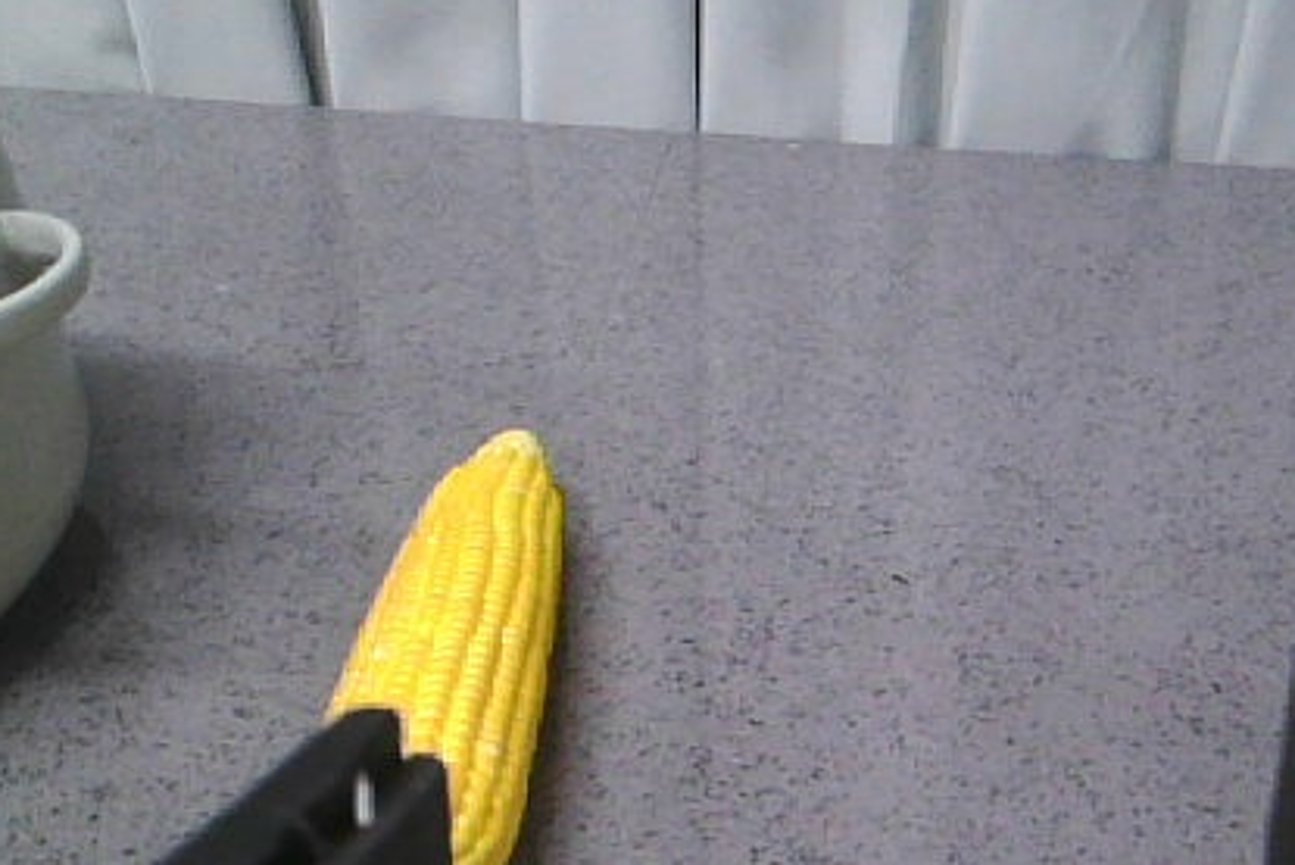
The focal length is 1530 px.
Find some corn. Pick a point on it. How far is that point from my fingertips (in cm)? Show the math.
Where the fingertips would meet: at (863, 804), depth ≈ 11.7 cm
Corn: at (454, 638), depth ≈ 38.1 cm
Forward = object depth − fingertip depth = 38.1 − 11.7 = 26.4 cm
Right of the fingertips ≈ -9.4 cm
Down from the fingertips ≈ 3.2 cm
Total distance = √(forward² + right² + down²) = √(26.4² + (-9.4)² + 3.2²) = 28.2 cm
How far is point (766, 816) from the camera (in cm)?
39.7
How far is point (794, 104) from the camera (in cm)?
78.2
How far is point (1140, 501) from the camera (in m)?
0.53
